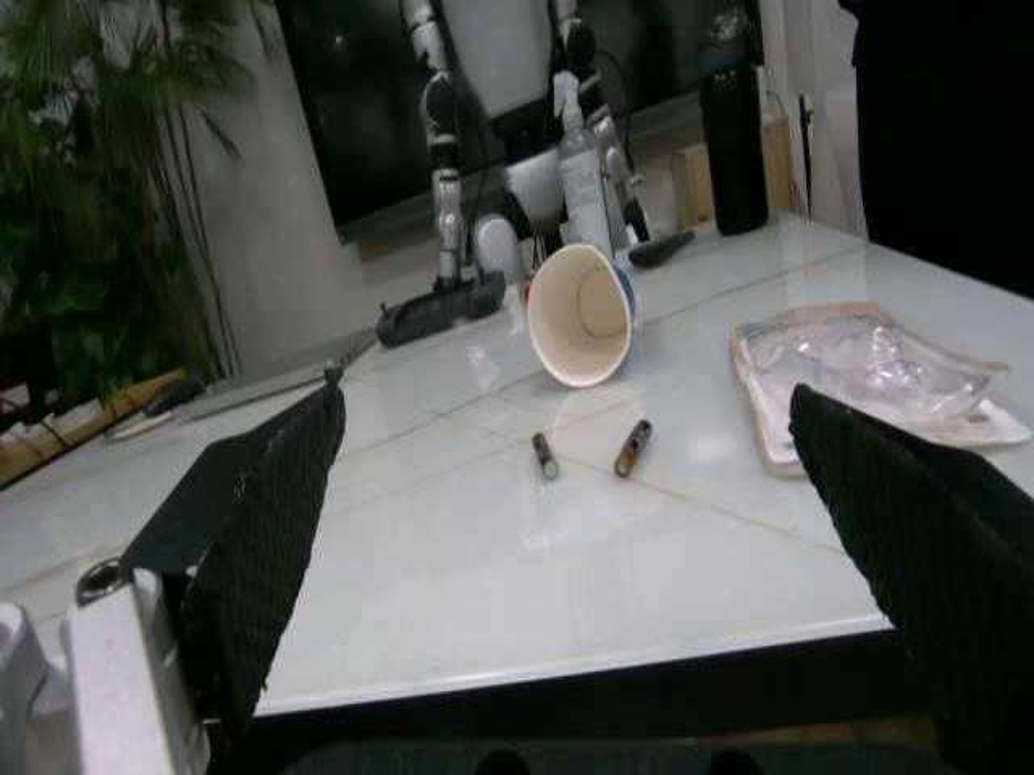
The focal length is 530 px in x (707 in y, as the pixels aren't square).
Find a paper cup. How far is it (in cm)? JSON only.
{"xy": [580, 314], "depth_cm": 46.6}
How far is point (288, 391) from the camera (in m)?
0.82
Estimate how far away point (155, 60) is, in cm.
239.9
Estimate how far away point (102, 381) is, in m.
2.41
